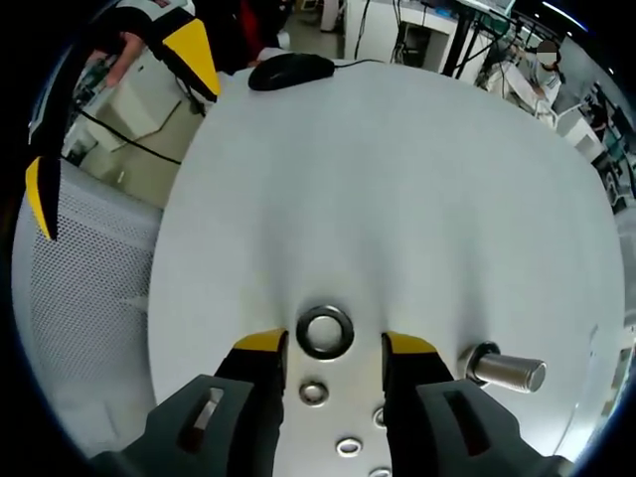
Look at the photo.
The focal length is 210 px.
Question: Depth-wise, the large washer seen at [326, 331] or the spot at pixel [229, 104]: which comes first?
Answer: The large washer seen at [326, 331].

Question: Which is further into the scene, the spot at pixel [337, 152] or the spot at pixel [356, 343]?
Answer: The spot at pixel [337, 152].

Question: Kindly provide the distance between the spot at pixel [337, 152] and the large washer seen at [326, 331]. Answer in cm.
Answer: 13.6cm.

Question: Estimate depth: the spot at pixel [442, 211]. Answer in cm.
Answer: 14.6cm.

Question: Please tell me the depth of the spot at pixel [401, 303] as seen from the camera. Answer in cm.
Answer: 12.6cm.

